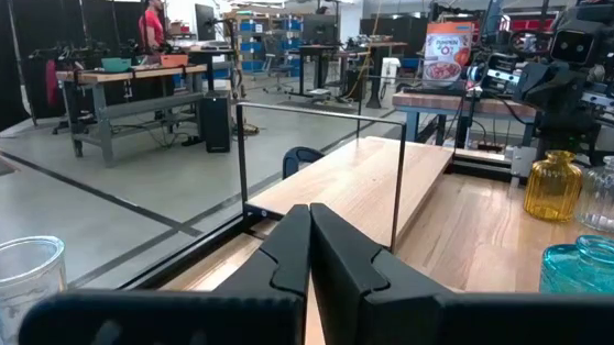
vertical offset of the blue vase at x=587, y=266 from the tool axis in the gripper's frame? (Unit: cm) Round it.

12 cm down.

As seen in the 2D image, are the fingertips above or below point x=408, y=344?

Above.

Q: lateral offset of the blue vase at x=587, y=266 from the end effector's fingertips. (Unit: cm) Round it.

24 cm right.

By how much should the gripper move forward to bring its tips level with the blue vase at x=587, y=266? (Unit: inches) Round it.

6 in.

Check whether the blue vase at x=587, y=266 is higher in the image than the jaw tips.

No.

